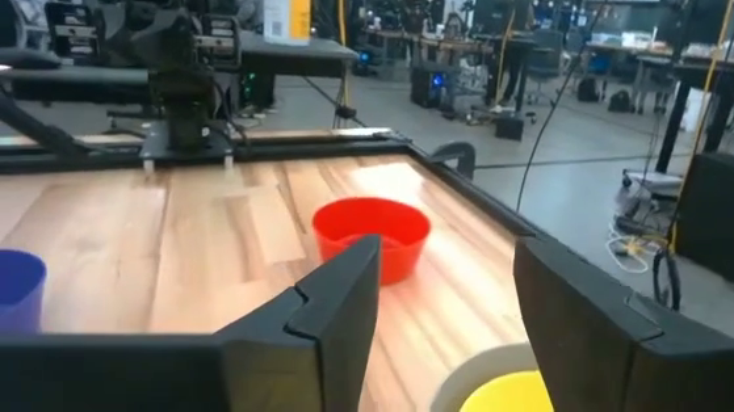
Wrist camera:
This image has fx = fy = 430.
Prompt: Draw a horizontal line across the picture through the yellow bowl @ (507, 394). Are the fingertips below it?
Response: No.

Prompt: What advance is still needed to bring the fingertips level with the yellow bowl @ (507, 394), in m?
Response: Looks like 0.099 m.

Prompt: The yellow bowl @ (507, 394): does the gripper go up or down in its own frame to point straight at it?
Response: Go down.

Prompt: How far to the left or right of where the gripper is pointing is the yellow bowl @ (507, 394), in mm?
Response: 45 mm to the right, more or less.

